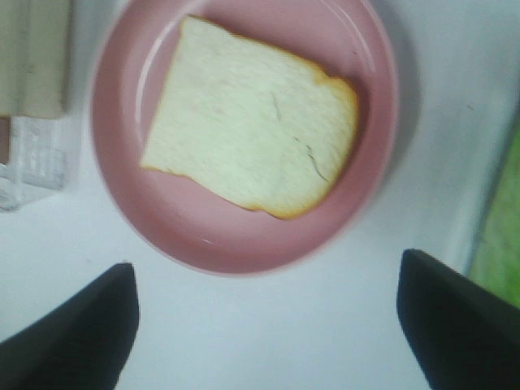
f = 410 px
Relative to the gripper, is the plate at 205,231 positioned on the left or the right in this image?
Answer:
Left
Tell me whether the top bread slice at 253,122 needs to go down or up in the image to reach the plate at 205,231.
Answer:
Down
